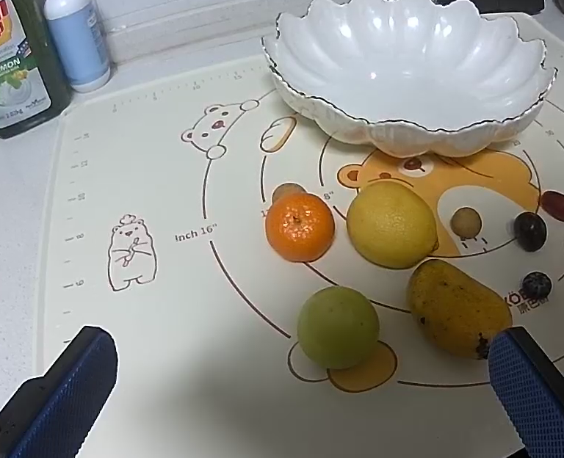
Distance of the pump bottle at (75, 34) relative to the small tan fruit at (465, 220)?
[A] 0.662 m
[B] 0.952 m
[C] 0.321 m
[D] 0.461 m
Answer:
D
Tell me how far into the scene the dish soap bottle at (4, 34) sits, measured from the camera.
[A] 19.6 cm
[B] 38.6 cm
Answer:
B
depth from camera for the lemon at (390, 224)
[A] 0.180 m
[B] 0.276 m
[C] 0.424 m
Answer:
B
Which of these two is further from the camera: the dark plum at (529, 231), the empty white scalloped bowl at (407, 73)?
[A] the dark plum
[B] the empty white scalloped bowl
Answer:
B
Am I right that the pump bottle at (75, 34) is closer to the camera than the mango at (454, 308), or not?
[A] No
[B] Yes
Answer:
A
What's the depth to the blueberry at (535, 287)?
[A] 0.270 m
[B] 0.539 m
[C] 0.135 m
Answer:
A
